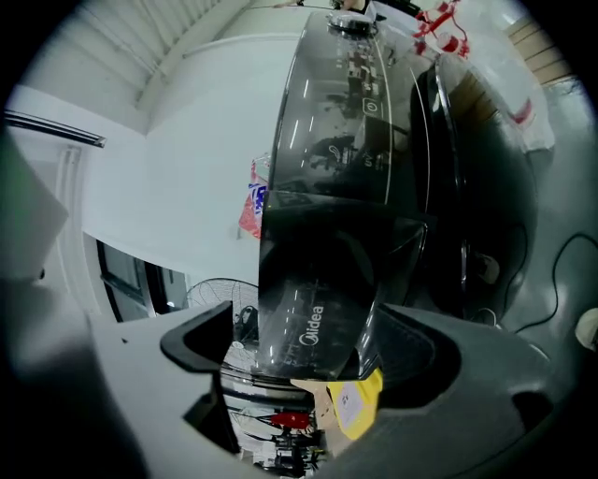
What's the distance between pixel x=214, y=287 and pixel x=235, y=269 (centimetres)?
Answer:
16.9
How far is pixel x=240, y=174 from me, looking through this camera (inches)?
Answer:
25.9
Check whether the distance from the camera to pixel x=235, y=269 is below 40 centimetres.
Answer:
Nope
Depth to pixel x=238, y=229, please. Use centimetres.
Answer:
75.7
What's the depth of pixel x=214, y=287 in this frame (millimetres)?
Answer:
734
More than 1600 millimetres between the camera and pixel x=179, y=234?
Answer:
Nope
